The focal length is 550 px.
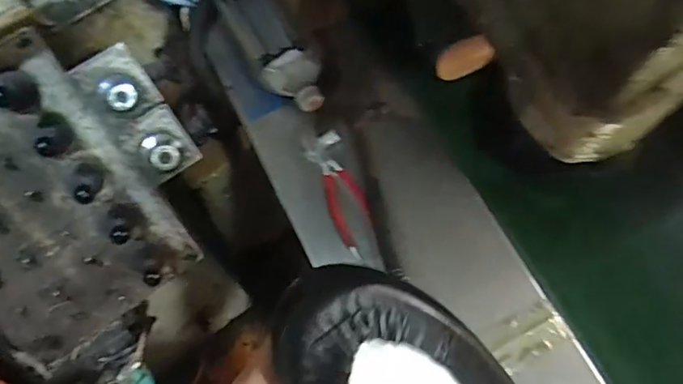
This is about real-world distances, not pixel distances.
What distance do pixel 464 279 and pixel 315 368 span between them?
0.46 meters

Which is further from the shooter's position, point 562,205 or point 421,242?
point 562,205

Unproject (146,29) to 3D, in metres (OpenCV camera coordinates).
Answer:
(-0.337, -0.280, 0.946)

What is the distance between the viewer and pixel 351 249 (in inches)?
25.98

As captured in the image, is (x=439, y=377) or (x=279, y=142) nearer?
(x=439, y=377)

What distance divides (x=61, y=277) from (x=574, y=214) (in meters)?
0.66

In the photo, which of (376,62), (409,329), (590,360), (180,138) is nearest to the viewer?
(409,329)

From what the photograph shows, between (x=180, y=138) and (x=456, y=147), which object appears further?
(x=456, y=147)

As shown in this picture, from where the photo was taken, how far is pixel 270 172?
2.330ft

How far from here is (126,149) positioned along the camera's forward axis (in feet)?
2.18

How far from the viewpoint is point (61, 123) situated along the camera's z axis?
63.4 centimetres

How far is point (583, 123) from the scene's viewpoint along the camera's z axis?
0.900ft

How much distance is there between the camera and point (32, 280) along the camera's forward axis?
667mm

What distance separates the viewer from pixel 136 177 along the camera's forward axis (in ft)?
2.23

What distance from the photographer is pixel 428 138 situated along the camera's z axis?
746mm

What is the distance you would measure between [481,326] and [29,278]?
0.54 m

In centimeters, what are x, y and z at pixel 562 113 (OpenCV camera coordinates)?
(11.3, -4.0, 28.1)

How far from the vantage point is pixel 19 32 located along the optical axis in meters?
0.59

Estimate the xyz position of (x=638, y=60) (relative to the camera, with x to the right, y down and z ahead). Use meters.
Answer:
(0.124, -0.055, 0.228)

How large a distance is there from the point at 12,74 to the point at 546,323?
0.66m

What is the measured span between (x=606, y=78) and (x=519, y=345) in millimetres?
445

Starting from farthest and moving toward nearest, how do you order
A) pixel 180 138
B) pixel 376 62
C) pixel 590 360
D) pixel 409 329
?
1. pixel 376 62
2. pixel 180 138
3. pixel 590 360
4. pixel 409 329

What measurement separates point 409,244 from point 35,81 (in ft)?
1.52
